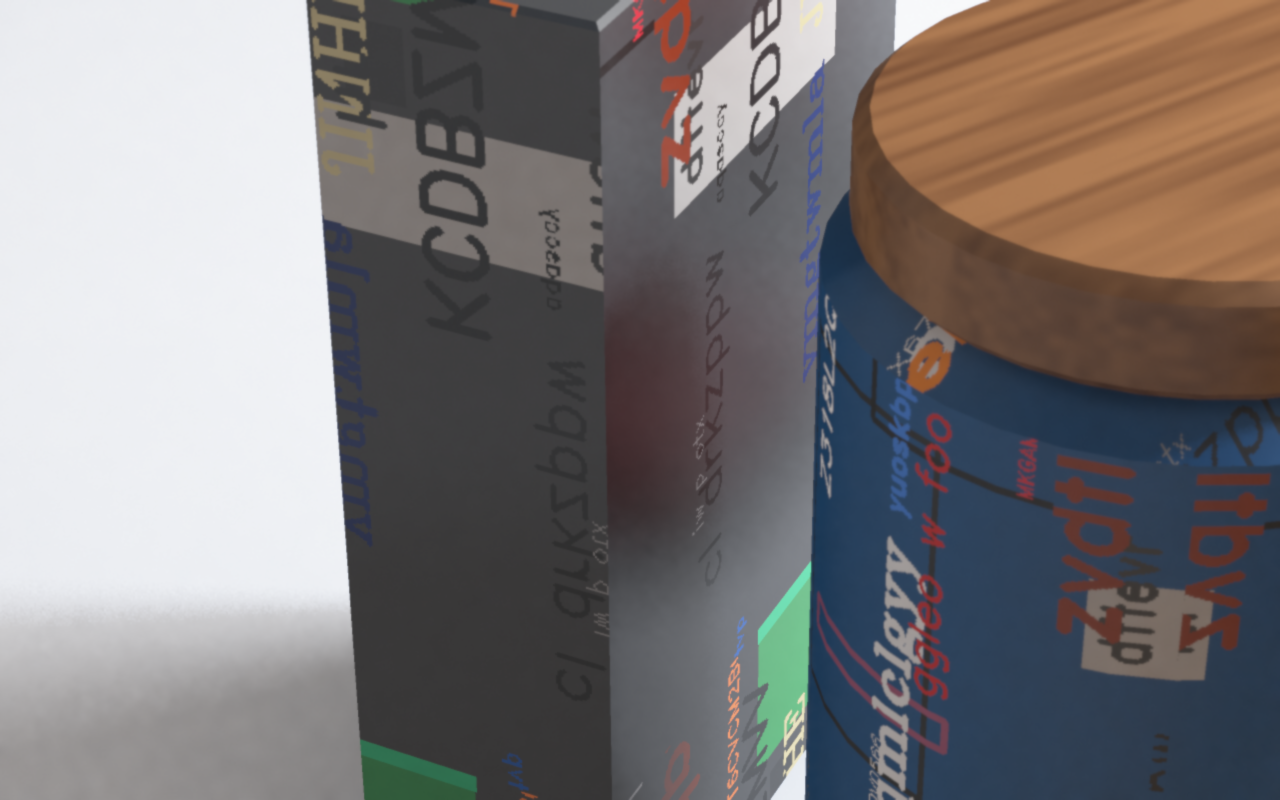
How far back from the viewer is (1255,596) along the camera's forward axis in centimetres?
34.8

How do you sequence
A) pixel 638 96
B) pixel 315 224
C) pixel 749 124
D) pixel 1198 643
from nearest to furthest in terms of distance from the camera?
pixel 1198 643
pixel 638 96
pixel 749 124
pixel 315 224

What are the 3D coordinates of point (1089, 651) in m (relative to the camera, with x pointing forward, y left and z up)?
(0.354, -0.051, -0.028)

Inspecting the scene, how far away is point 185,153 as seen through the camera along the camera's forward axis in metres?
0.671

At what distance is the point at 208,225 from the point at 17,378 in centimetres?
6.5

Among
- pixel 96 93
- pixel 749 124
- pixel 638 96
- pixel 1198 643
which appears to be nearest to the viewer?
pixel 1198 643

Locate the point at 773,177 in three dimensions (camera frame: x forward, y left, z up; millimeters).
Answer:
(427, -18, 30)

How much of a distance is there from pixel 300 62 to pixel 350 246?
1.030ft

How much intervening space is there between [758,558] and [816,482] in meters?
0.074

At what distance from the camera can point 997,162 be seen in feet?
1.160

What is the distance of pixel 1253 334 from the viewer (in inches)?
13.10

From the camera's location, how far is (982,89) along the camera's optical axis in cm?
36.8

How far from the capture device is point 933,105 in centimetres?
36.5

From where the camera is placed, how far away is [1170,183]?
0.349m

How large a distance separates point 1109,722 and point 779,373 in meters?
0.104

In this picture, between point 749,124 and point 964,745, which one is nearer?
point 964,745

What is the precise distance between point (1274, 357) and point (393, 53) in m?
0.114

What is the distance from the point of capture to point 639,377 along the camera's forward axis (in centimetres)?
40.1

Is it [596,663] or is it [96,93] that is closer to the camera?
[596,663]

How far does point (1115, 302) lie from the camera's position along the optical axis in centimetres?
33.3

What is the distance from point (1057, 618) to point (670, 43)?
0.087 metres

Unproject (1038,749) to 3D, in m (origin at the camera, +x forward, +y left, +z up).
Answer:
(0.364, -0.046, -0.041)
